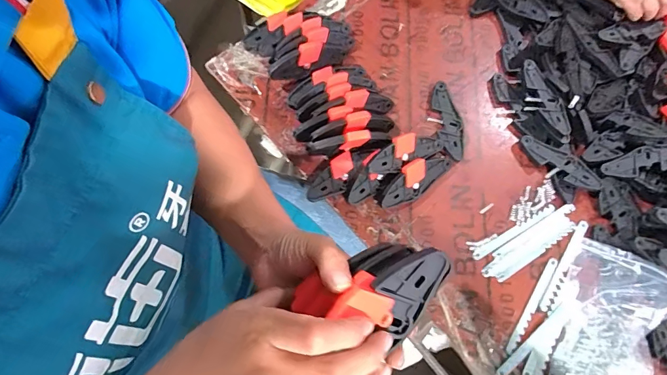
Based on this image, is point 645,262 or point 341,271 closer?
point 341,271

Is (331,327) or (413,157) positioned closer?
(331,327)

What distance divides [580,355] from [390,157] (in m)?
0.368

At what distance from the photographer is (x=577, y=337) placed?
53.3cm

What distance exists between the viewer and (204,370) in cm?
25.0

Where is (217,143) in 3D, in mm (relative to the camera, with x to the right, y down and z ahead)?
(-113, -43, 383)

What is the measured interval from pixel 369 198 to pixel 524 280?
0.250 metres

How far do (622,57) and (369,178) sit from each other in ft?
1.624

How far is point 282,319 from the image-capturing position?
245mm

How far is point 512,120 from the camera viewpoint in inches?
25.00

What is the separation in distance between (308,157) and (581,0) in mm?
557

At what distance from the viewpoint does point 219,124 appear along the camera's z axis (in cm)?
39.6

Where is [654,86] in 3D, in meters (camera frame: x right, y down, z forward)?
(0.524, -0.164, 0.639)

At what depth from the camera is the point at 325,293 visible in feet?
0.910

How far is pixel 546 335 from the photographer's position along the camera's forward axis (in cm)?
53.7

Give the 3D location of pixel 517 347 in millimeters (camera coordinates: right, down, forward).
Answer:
(248, 216, 529)

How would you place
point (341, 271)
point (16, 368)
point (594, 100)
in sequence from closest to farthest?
point (16, 368)
point (341, 271)
point (594, 100)

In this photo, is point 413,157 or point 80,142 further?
point 413,157

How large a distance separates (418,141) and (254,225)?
1.056 feet

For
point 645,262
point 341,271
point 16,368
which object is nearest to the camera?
point 16,368

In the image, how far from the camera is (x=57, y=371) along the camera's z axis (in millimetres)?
225

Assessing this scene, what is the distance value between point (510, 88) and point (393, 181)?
0.891ft

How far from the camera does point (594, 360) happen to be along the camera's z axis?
52.0cm
